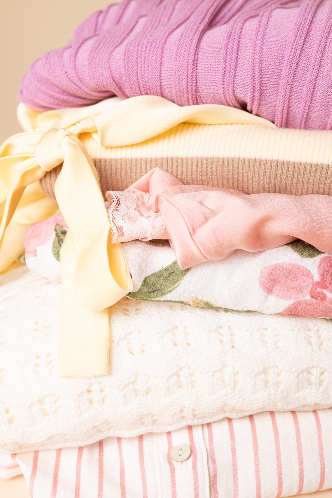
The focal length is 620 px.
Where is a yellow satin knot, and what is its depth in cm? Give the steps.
Location: (50, 148)
Opposite edges: (43, 169), (59, 128)
Apparent span = sqrt((59 - 43)**2 + (169 - 128)**2) = 44 px
Actual span ~ 2.7 cm
Distance = focal length * actual span / apparent span = 620 * 2.7 / 44 = 38.0 cm
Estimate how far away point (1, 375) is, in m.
0.355
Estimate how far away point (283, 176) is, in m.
0.377
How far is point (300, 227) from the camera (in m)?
0.345
